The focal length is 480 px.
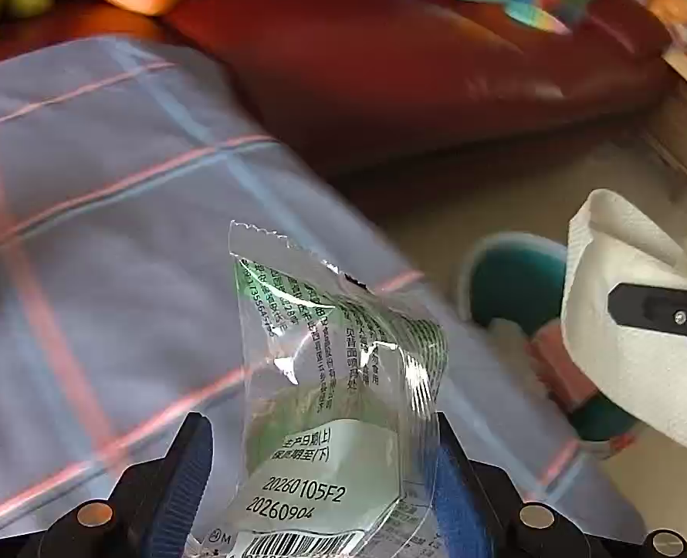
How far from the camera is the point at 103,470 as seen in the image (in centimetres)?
18.4

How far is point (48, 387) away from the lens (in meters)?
0.199

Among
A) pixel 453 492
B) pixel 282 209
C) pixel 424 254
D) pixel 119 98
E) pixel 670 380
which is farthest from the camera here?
pixel 424 254

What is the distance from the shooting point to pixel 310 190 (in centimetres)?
32.8

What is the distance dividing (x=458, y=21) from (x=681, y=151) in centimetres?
129.0

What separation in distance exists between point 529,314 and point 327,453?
47.3 cm

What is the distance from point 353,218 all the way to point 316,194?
31 millimetres

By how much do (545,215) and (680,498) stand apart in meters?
0.825

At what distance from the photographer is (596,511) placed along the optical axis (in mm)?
225

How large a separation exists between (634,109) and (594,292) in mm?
1502

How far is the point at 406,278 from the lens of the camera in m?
0.300

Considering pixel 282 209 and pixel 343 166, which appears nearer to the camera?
pixel 282 209

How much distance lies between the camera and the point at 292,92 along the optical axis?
574 millimetres

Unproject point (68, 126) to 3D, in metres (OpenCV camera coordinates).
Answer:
(-0.219, -0.127, 0.322)

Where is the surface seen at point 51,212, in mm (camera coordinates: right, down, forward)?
(-190, -46, 266)

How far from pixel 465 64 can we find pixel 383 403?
2.561 ft

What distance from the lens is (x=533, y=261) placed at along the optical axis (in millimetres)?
468

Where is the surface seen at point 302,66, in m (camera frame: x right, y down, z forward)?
(-0.053, -0.292, 0.604)

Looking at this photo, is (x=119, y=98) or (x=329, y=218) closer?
(x=329, y=218)

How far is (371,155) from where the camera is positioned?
651 mm

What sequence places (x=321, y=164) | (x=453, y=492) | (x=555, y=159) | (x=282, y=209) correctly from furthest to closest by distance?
(x=555, y=159) → (x=321, y=164) → (x=282, y=209) → (x=453, y=492)

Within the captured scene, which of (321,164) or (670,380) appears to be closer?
(670,380)

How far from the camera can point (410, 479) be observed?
4.07 inches
